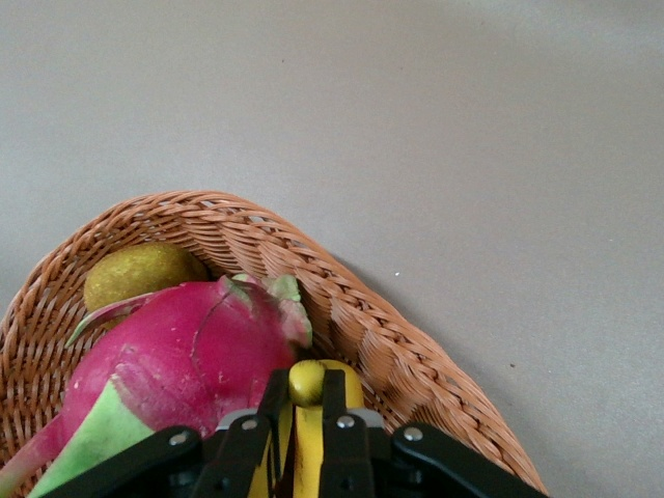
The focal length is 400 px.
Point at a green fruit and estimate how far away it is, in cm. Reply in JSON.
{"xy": [148, 267], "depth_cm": 22.5}
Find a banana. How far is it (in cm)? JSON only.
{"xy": [305, 376], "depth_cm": 14.9}
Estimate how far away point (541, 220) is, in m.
0.242
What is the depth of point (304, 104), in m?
0.304
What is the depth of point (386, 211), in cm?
27.0
